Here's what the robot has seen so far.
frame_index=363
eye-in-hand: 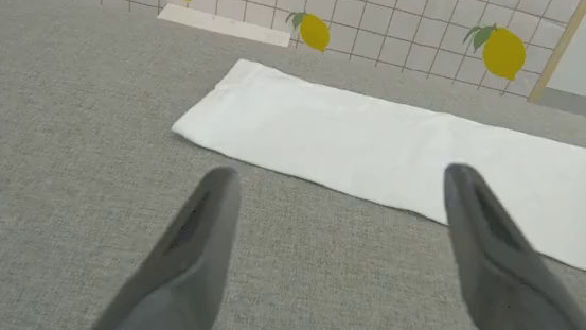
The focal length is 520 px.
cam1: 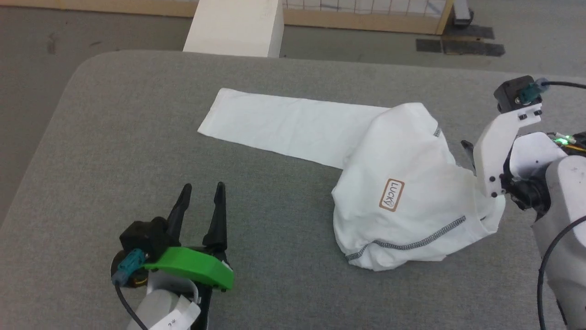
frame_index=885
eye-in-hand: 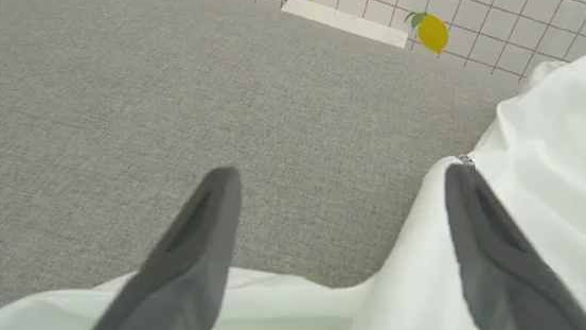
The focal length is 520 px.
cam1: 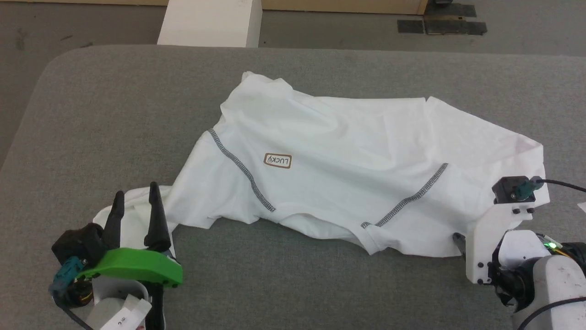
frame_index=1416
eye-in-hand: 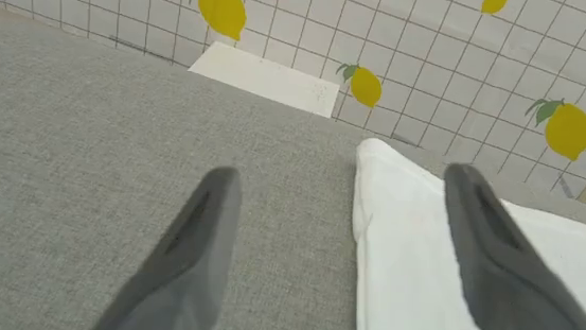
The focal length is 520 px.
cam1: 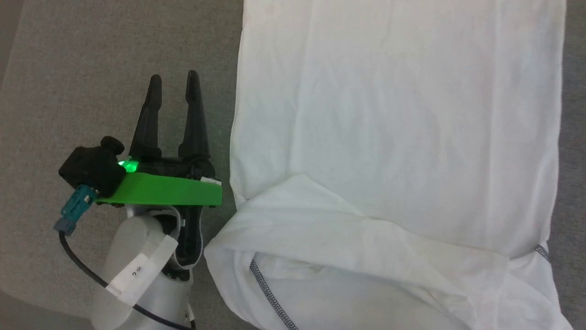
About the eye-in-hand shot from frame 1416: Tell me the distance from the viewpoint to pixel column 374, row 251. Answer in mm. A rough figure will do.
Roughly 238 millimetres
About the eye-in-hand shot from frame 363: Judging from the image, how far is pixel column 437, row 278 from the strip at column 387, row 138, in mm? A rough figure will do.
Roughly 100 millimetres
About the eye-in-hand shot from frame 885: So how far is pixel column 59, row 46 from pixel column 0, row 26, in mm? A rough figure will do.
Roughly 46 millimetres
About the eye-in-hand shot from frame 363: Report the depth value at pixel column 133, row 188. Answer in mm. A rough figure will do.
Roughly 244 millimetres
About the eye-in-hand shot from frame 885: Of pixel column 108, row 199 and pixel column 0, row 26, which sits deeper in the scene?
Pixel column 0, row 26
